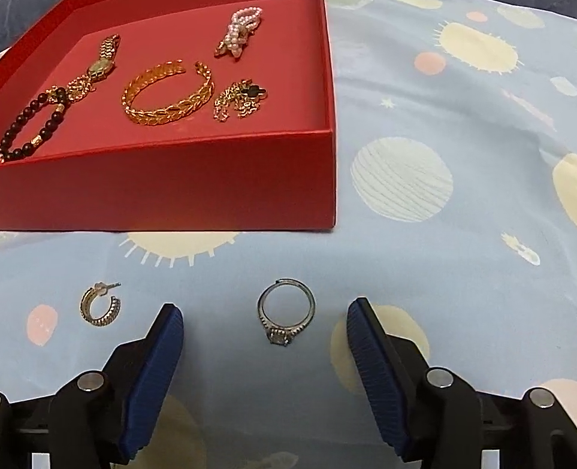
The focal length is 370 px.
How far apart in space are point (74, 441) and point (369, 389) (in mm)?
76

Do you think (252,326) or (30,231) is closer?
(252,326)

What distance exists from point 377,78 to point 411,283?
0.125 m

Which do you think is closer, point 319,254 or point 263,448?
point 263,448

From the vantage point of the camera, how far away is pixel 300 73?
0.200 metres

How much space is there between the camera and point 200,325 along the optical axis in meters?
0.129

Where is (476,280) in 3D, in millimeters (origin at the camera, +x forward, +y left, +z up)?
(129, -73, -18)

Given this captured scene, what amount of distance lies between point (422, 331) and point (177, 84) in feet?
0.641

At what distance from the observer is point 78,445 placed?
53 millimetres

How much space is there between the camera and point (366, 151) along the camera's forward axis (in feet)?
0.550

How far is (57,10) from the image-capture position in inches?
9.59

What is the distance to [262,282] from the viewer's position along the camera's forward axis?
13.7cm

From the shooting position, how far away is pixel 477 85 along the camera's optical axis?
0.177m

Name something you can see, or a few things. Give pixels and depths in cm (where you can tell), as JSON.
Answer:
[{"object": "dark beaded bracelet", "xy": [32, 129]}, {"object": "clear stone", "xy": [279, 338]}, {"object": "wide gold chain-link cuff", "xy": [169, 93]}, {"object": "gold watch", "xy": [100, 63], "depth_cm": 23.2}]

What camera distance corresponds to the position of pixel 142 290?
5.43 inches

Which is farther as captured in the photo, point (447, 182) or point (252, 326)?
point (447, 182)

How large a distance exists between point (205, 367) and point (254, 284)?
0.117 ft

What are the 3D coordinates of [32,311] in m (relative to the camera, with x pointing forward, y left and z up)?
(0.135, 0.114, -0.037)
